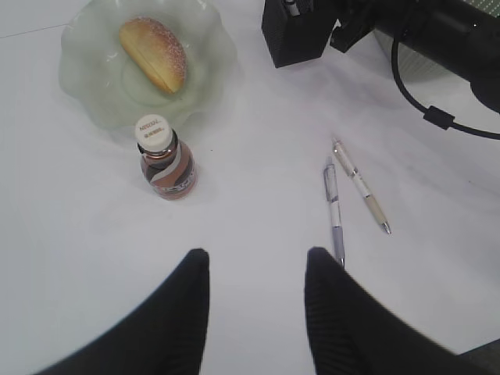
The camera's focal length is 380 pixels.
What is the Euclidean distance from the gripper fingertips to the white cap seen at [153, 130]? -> Something like 0.250 meters.
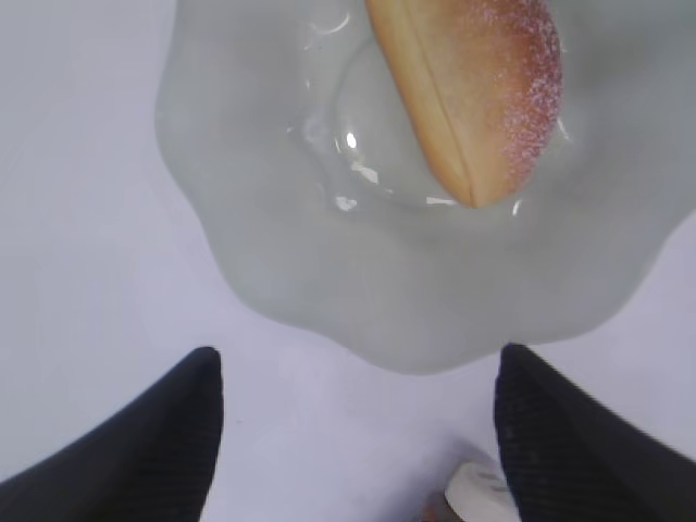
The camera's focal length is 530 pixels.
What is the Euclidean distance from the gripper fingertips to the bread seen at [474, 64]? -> Something like 0.124 meters.
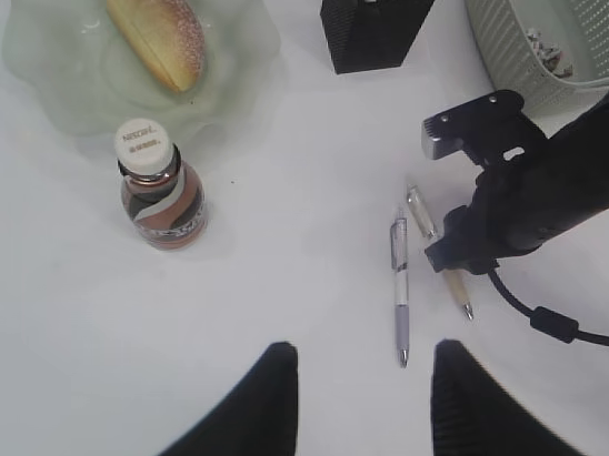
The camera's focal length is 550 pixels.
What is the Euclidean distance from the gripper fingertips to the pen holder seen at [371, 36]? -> Something like 0.435 meters.
